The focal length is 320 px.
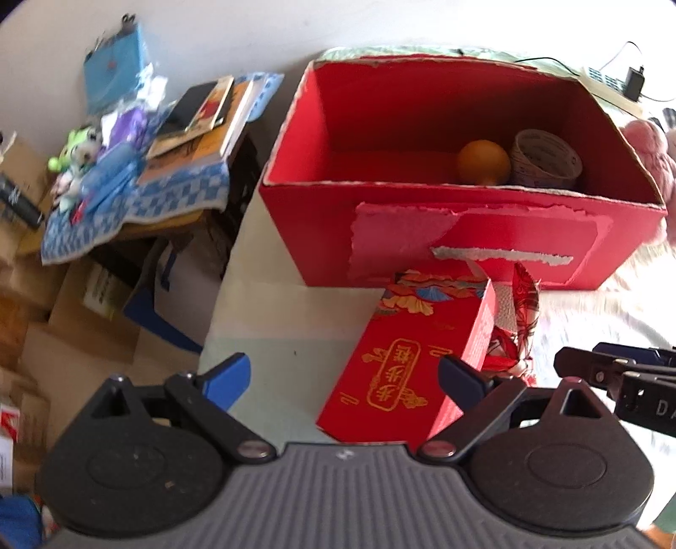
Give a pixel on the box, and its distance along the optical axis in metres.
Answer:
(465, 237), 0.196 metres

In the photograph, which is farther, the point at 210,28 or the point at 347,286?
the point at 210,28

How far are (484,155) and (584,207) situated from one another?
14.3 centimetres

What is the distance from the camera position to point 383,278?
0.849 ft

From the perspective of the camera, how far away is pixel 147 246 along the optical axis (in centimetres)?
85.3

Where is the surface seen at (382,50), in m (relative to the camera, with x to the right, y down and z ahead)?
(0.073, -0.487, 0.531)

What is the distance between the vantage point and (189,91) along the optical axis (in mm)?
496

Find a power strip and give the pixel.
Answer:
(600, 78)

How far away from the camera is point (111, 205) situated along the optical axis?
1.437 ft

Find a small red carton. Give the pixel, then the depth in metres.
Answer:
[406, 359], 0.188 metres

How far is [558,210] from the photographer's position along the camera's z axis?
159 mm

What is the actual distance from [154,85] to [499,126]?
29.98 inches

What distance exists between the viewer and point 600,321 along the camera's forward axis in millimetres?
229

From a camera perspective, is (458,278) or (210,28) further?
(210,28)

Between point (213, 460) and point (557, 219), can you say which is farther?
point (557, 219)

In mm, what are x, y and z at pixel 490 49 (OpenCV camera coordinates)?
(316, -516, 506)

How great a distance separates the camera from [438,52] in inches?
19.94

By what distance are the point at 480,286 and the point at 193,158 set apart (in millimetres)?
449

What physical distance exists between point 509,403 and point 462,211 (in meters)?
0.12

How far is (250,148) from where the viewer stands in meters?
0.68
